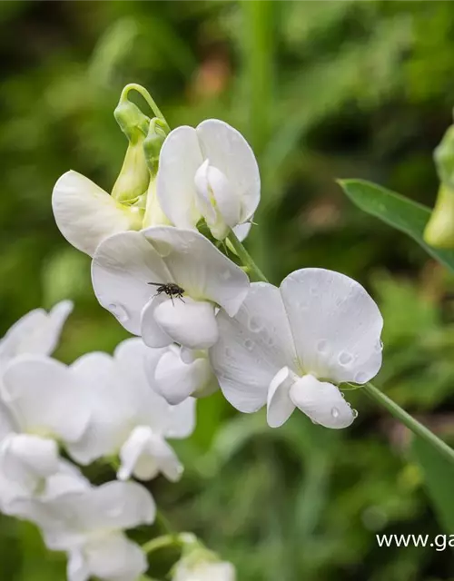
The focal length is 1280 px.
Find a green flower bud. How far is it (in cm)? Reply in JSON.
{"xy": [133, 173], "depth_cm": 18.0}
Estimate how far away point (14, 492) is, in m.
0.221
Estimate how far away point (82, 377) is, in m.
0.229
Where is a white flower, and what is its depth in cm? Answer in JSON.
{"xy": [299, 347], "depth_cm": 18.0}
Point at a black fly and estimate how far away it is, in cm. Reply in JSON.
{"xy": [169, 290], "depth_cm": 17.6}
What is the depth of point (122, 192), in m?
0.181
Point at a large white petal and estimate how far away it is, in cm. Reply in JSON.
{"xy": [252, 348], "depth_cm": 17.9}
